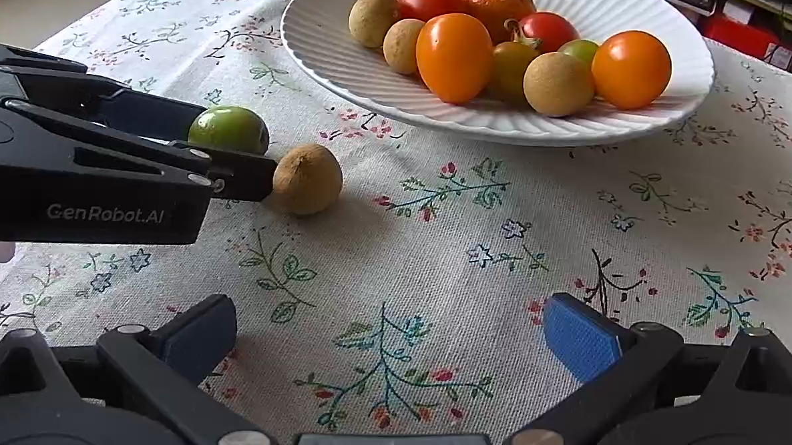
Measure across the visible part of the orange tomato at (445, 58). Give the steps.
Real span ≈ 3.1 cm
Edge pixels: (417, 58), (492, 58)
Apparent span = 492 − 417 = 75 px
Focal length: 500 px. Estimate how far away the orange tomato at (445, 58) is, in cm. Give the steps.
Distance from the camera = focal length × real span / apparent span = 500 × 3.1 / 75 = 20.7 cm
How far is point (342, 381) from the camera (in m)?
0.139
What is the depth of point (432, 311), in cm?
15.6
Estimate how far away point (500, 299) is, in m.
0.159
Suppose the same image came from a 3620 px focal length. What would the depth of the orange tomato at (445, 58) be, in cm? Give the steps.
Distance from the camera = focal length × real span / apparent span = 3620 × 3.1 / 75 = 149.6 cm
